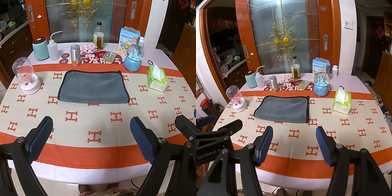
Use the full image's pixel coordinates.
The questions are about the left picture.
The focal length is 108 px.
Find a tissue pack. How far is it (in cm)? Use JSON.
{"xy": [156, 80], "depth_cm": 45.8}
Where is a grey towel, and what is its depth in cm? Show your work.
Position in the image: (93, 87)
Edge pixels: (60, 86), (125, 87)
Size in the image = √((125 - 60)² + (87 - 86)²) = 65 px
Physical size ≈ 29.8 cm
Depth = focal length · physical size / size in the image = 108 · 29.8 / 65 = 49.5 cm
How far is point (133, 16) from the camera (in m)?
0.647
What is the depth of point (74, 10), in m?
0.641
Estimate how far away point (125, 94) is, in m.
0.445
